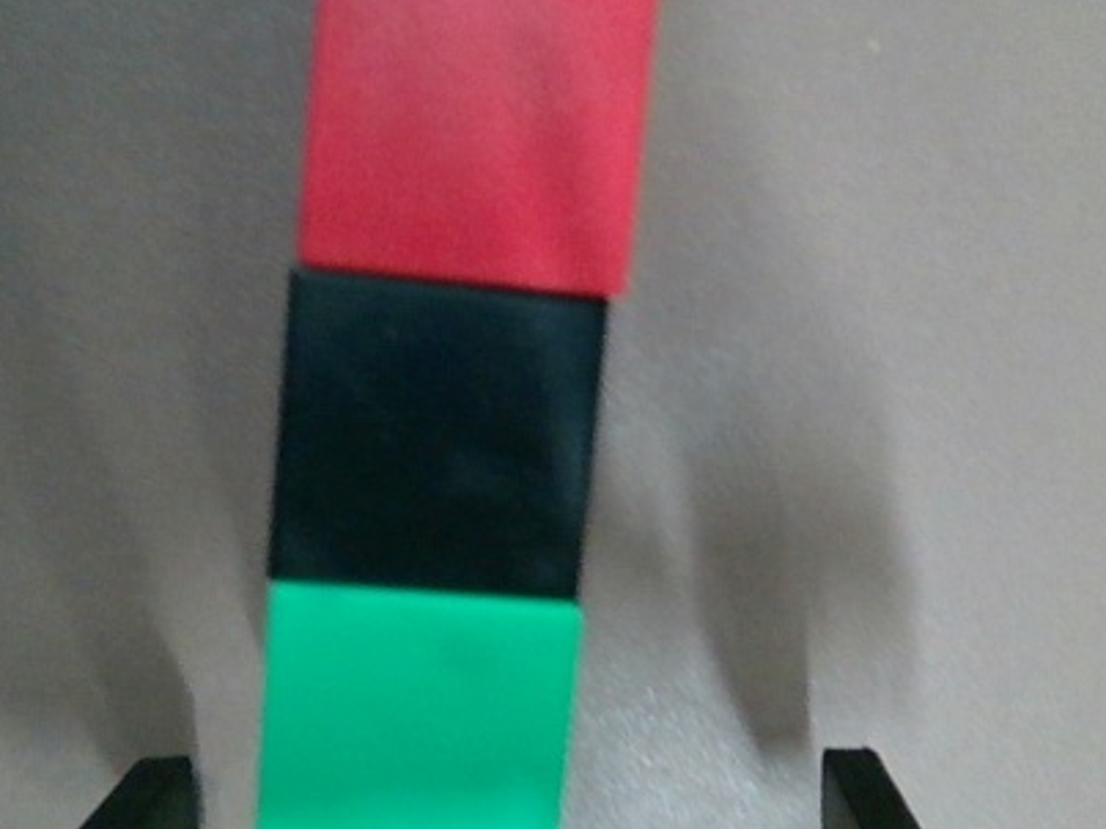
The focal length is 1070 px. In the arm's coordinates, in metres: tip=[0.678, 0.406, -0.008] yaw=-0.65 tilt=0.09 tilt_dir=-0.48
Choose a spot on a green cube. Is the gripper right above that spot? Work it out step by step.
Green cube: pixel (418, 742)
Going straight down, the gripper lands at: (510, 769)
Offset right in the picture ~ -0.011 m
Offset up in the picture ~ 0.023 m
Picture right, in the arm's axes = (cos(yaw), sin(yaw)) = (cos(-0.65), sin(-0.65)) = (0.796, -0.605)
Picture up, in the arm's axes = (-sin(yaw), cos(yaw)) = (0.605, 0.796)
Move = offset right * picture right + offset up * picture up = -0.011 * (0.796, -0.605) + 0.023 * (0.605, 0.796) = (0.005, 0.025) m
Target = tip + move = (0.678, 0.406) + (0.005, 0.025) = (0.683, 0.431) m
Distance to move = sqrt(0.005**2 + 0.025**2) = 0.025 m
Lined up (within 0.02 m)? 0.025 >= 0.02, so no
